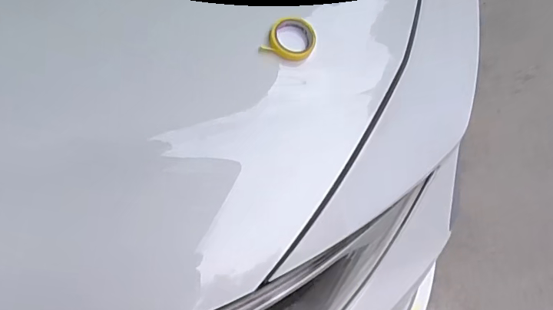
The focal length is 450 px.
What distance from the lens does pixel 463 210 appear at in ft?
3.88

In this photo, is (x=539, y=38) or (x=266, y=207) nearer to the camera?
(x=266, y=207)

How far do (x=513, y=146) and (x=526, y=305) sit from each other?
0.52m

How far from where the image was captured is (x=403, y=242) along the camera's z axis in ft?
1.85

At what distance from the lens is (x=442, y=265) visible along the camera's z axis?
1.12 metres

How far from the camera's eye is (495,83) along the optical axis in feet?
5.23

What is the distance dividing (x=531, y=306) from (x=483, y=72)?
87.0 cm

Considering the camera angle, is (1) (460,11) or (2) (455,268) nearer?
(1) (460,11)

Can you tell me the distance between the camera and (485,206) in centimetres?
119.3

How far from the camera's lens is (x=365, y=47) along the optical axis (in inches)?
33.34

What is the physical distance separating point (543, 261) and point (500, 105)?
0.65 meters

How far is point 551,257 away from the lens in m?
1.12

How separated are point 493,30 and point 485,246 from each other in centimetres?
91.7

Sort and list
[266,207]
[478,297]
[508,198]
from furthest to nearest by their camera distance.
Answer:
1. [508,198]
2. [478,297]
3. [266,207]

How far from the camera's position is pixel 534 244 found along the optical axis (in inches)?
45.06

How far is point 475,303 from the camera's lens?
108.1cm

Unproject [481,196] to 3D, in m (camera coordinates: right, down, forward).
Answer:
(0.557, 0.111, 1.217)

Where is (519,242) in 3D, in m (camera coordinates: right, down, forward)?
(0.624, 0.224, 1.152)

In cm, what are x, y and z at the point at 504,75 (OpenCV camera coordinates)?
(80.2, -27.9, 157.5)

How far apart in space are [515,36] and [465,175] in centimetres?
61.6

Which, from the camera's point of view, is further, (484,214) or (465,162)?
(465,162)

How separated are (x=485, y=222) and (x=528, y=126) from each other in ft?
1.63

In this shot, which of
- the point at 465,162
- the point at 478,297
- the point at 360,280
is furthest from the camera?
the point at 465,162
